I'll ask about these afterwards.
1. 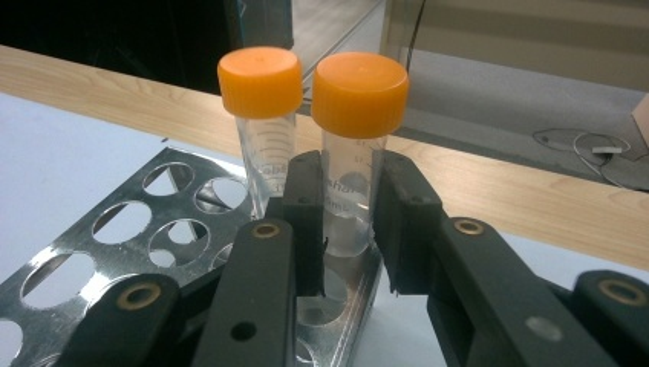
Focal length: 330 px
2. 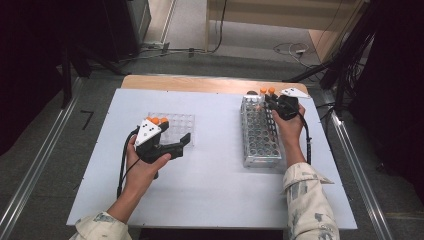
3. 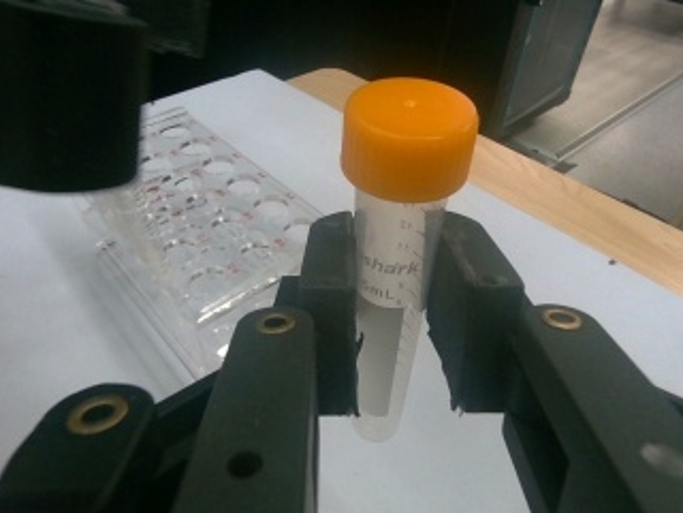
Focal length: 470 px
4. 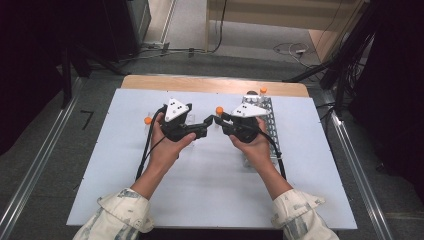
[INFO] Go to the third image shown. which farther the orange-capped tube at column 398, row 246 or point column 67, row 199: point column 67, row 199
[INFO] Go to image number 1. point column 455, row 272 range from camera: 6.5 cm
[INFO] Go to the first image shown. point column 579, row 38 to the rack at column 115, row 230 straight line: 134.8 cm
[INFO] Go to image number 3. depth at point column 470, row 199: 34.6 cm
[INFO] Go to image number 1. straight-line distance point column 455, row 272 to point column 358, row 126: 3.4 cm
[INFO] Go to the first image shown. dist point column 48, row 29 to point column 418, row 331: 152.1 cm
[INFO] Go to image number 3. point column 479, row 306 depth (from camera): 7.1 cm
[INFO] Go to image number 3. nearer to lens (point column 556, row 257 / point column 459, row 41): point column 556, row 257
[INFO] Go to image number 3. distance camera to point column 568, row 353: 6.1 cm
